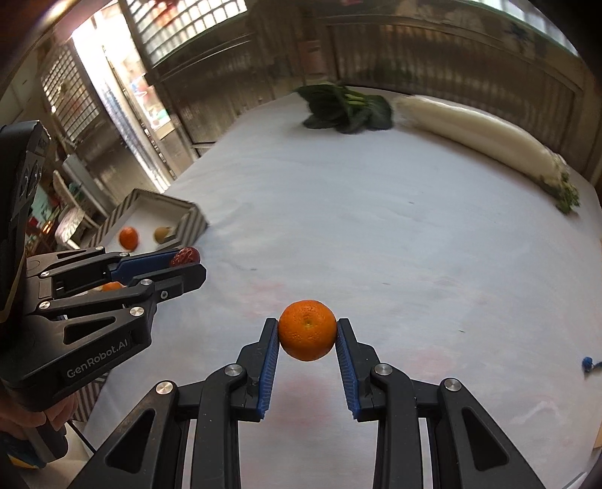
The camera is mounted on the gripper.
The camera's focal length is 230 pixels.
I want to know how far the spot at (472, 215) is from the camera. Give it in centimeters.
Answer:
19.7 cm
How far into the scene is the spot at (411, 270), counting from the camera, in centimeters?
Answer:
18.2 cm
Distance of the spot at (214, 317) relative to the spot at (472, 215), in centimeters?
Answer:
28.1 cm
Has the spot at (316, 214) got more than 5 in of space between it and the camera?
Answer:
Yes
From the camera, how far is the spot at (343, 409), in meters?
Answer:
0.137 m
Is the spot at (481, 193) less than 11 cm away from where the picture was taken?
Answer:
No
